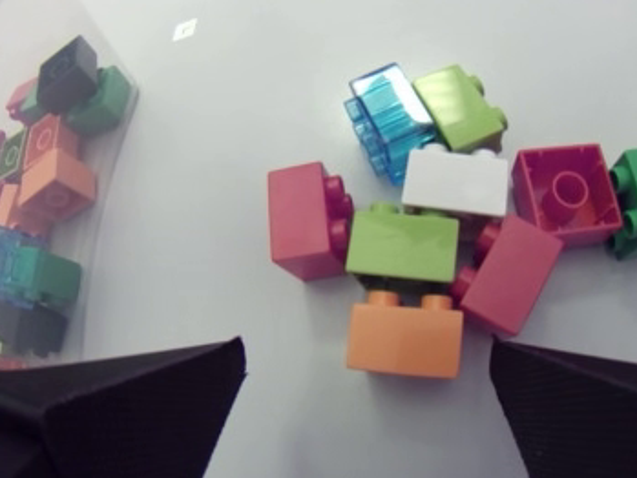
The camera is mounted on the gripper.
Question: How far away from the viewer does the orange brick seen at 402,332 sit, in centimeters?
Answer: Approximately 11.3 cm.

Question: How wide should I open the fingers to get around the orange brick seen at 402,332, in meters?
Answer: Approximately 0.019 m.

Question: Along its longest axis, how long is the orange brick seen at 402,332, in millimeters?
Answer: Approximately 31 mm.

